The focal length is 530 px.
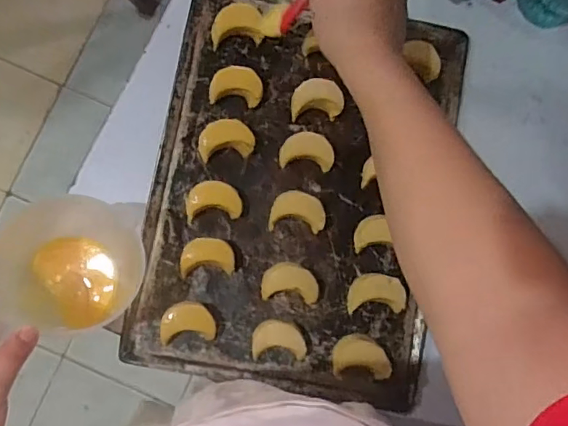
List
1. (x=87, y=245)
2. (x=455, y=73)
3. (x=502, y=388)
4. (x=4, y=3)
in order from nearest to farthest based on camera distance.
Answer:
(x=502, y=388), (x=87, y=245), (x=455, y=73), (x=4, y=3)

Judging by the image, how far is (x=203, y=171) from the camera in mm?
620

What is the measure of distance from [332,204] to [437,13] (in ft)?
0.899

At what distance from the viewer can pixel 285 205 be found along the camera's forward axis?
23.95 inches

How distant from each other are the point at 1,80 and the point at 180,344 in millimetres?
1141

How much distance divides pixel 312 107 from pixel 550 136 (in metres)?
0.289

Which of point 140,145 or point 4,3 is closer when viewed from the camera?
point 140,145

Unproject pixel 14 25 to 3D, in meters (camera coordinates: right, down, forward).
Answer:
(-0.713, -0.498, 1.417)

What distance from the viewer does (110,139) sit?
0.638 metres

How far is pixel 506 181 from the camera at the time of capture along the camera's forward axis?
2.104 ft

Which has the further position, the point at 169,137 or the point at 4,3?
the point at 4,3

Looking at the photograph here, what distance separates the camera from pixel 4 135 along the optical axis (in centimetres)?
138.8

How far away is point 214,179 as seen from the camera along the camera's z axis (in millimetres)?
615

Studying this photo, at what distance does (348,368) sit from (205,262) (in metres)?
0.198

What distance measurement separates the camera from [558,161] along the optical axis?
2.113 ft

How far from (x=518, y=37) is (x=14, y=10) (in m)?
1.301

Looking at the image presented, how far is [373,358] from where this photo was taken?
57.9 centimetres

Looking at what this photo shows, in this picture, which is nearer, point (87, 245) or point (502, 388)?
point (502, 388)

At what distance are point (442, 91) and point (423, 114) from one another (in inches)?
11.01

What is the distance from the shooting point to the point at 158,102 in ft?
2.129

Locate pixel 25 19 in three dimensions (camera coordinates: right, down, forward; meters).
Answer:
(-0.688, -0.515, 1.420)

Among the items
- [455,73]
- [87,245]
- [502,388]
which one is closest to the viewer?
[502,388]

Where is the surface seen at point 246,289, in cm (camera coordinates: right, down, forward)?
(-4.3, 8.8, 61.4)
